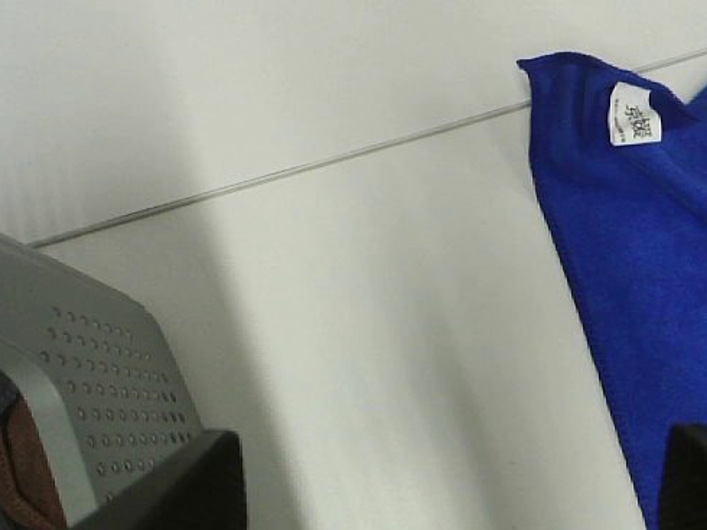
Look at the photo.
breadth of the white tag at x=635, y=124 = 2.8 cm
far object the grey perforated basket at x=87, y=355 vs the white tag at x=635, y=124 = the white tag
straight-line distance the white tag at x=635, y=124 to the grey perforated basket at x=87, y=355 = 29.9 cm
